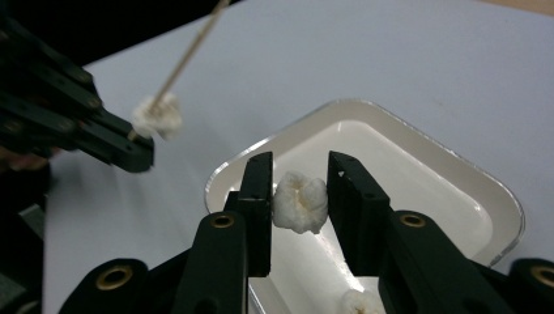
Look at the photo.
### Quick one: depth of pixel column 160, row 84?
about 34.6cm

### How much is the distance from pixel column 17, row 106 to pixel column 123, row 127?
about 5.2cm

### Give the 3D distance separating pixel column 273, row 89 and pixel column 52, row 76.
about 18.2cm

